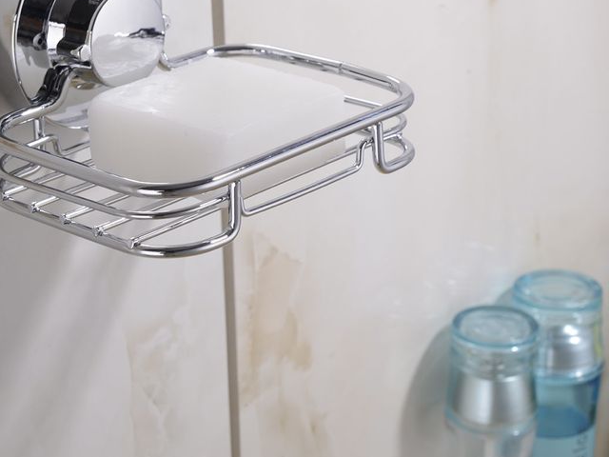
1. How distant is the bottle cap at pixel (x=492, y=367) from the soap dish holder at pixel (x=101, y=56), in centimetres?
32.1 centimetres
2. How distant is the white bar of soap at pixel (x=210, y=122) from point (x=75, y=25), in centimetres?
6.5 centimetres
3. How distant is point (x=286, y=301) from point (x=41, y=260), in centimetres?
14.6 centimetres
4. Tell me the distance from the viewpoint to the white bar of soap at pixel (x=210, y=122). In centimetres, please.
48.0 centimetres
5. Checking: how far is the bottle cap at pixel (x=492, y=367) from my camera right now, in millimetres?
752 millimetres
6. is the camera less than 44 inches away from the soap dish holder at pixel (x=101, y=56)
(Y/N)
Y
